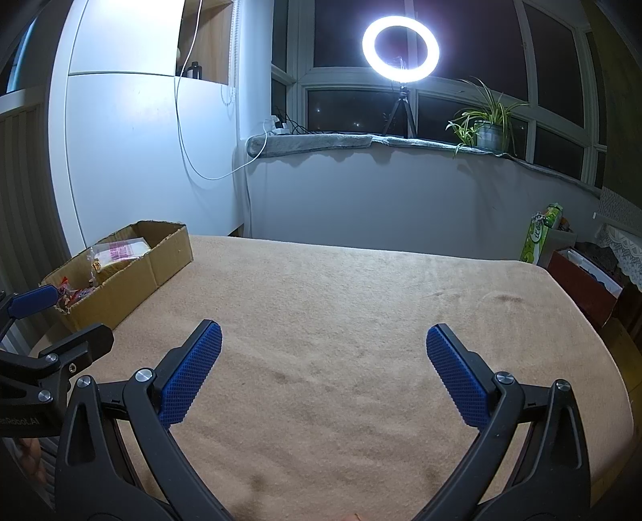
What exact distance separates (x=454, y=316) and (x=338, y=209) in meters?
0.607

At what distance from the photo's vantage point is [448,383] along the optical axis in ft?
0.257

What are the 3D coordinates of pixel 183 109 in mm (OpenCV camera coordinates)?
(-357, -371, 482)

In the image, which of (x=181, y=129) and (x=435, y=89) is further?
(x=435, y=89)

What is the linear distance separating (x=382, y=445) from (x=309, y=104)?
64.70 inches

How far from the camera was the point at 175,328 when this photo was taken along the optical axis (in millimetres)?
240

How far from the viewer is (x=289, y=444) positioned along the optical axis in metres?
0.139

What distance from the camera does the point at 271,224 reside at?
0.891 m

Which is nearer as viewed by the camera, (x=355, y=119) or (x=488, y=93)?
(x=488, y=93)

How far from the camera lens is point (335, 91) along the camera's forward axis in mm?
1297

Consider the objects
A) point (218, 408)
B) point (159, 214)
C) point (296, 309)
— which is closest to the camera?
point (218, 408)

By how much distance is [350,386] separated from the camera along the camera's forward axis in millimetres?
188

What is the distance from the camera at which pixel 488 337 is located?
223 millimetres

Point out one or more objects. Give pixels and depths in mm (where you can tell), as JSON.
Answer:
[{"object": "bagged bread loaf", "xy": [120, 253], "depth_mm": 288}, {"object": "tan cloth", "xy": [341, 301], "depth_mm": 300}, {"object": "green carton", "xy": [540, 237]}, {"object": "ring light", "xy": [400, 43]}, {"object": "plant", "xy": [488, 124], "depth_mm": 577}, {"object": "red box", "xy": [582, 277]}]

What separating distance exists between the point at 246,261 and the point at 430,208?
0.625 meters

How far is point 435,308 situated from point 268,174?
2.343 feet

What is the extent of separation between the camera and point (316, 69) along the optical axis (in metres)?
1.217

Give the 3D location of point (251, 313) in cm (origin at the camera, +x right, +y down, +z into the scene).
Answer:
(-8.3, 7.1, 27.7)
